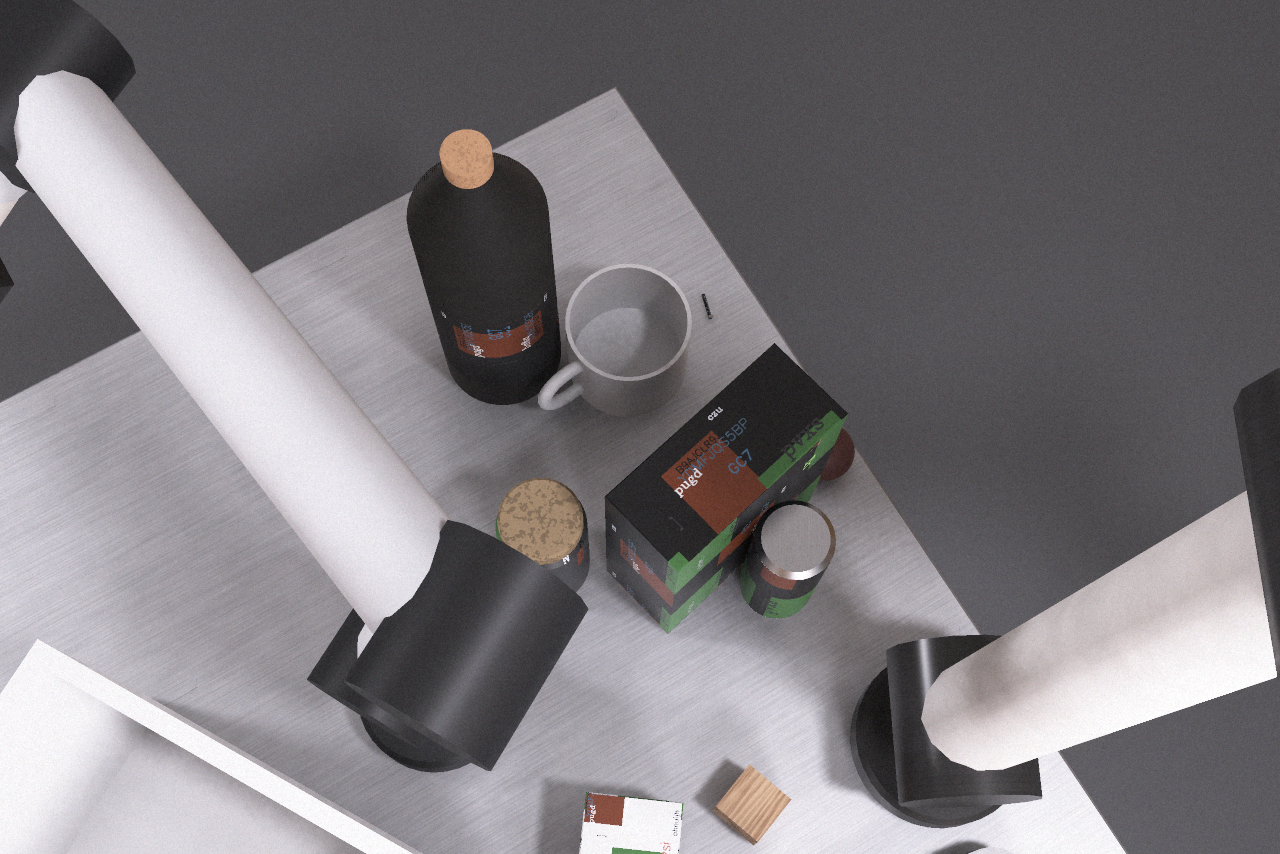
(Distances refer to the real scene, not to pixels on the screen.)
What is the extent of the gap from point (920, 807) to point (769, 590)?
0.17m

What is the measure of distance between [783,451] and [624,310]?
0.913 feet

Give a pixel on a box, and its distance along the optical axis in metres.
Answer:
(718,486), 0.932 metres

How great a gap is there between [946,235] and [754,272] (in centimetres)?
27.3

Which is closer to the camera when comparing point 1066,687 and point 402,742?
point 1066,687

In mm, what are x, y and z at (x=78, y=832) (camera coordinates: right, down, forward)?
(-384, 277, 1047)

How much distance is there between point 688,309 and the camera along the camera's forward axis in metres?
1.10

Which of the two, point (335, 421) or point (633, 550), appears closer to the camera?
point (335, 421)

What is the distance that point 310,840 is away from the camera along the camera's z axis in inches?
41.36

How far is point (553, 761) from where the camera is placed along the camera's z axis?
42.23 inches

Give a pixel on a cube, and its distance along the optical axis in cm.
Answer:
(752, 805), 103.0 cm

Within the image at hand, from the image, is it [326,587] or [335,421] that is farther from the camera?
[326,587]

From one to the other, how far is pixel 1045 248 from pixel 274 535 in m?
1.33

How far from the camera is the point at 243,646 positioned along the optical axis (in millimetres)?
1095

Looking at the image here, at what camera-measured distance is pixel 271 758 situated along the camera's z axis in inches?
42.14

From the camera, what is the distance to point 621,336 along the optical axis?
117.1 cm

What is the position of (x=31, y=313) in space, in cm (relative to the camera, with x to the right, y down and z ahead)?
(-81.7, -15.2, 205.6)

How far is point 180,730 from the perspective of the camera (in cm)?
85.9

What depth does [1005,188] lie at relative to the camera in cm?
213.7
